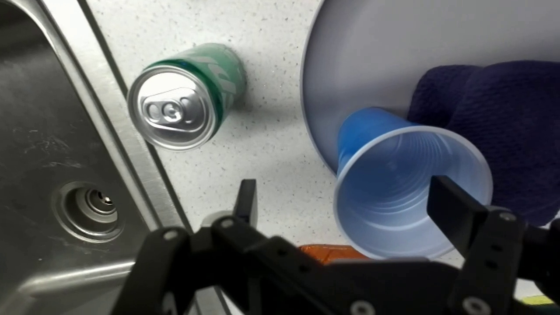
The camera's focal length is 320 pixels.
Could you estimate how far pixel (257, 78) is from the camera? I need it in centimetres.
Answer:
about 29 cm
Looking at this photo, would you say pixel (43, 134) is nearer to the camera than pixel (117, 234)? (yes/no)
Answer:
yes
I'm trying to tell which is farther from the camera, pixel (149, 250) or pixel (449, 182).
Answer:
pixel (449, 182)
